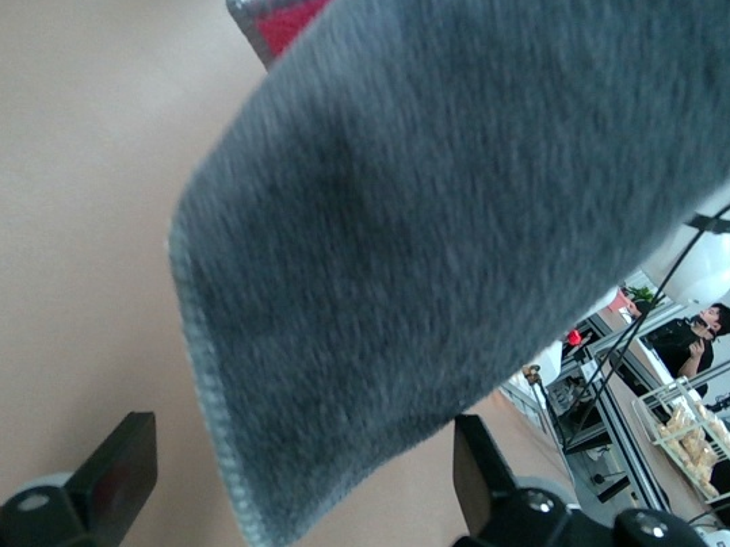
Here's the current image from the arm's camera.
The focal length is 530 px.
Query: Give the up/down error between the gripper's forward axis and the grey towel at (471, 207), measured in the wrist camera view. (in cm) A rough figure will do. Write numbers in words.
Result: seven centimetres up
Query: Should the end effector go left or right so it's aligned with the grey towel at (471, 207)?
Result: right
